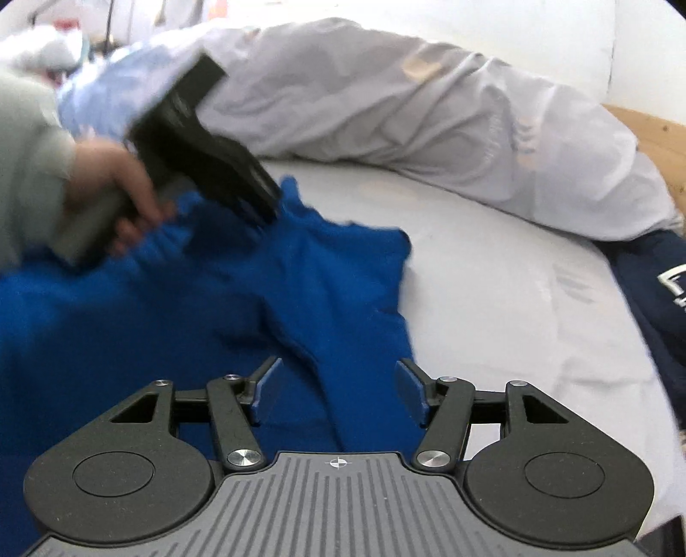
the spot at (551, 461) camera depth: 4.9 centimetres
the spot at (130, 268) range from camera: 24.1 centimetres
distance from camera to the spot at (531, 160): 47.1 centimetres
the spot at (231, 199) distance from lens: 23.2 centimetres
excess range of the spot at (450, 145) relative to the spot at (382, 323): 31.2 centimetres
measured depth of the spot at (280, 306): 22.9 centimetres
